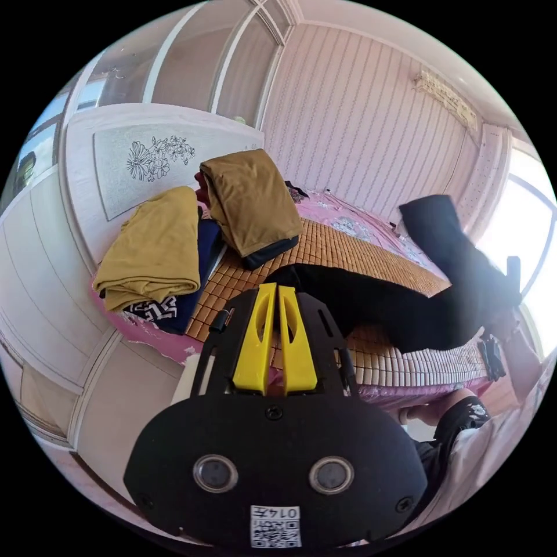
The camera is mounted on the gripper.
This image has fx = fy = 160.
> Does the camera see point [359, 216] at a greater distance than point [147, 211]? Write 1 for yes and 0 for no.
1
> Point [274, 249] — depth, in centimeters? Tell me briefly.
The depth of point [274, 249] is 50.4 cm.
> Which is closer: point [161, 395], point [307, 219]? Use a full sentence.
In this photo, of point [161, 395] and point [307, 219], the one closer to the camera is point [161, 395].
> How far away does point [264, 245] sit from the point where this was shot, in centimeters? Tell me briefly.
Point [264, 245] sits 46.2 cm from the camera.
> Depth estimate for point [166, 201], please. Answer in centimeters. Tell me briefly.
Point [166, 201] has a depth from the camera of 31.3 cm.
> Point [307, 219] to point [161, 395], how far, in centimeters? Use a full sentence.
The segment joining point [307, 219] and point [161, 395] has a length of 124.3 cm.
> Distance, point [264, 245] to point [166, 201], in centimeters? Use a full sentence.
The actual distance between point [264, 245] and point [166, 201] is close to 29.4 cm.
